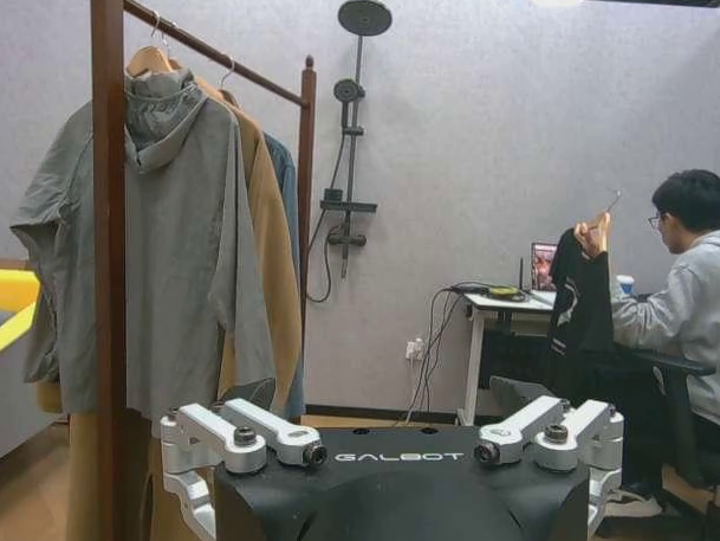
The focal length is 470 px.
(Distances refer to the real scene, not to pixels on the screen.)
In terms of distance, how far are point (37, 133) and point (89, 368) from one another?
6.806 feet

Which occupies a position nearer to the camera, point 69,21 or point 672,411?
point 672,411

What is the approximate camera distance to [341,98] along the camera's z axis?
6.872 feet

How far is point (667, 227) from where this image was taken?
1478mm

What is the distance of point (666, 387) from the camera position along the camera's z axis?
1.288 metres

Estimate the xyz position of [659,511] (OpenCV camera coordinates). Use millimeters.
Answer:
(980, 791, 1494)

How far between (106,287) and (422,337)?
1.767 m

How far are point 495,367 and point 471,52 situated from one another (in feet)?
4.883

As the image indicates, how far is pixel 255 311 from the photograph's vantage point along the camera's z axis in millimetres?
799

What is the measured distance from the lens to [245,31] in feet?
7.305

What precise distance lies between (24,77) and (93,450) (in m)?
2.208

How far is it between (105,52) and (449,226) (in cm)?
177.8

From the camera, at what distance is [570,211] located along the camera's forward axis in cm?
230.3

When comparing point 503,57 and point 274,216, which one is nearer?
point 274,216

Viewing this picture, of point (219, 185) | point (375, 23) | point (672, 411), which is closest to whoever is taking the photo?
point (219, 185)

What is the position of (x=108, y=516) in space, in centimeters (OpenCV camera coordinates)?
(-47.9, 46.8, 86.6)

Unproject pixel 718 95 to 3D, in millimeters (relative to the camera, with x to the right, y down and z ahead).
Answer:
(1724, -843, 2236)

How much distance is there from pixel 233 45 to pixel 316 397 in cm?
178.4

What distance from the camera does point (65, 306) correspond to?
35.01 inches

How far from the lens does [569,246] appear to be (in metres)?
1.502

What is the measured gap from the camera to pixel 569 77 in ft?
7.343

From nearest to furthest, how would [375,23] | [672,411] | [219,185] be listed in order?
[219,185]
[672,411]
[375,23]
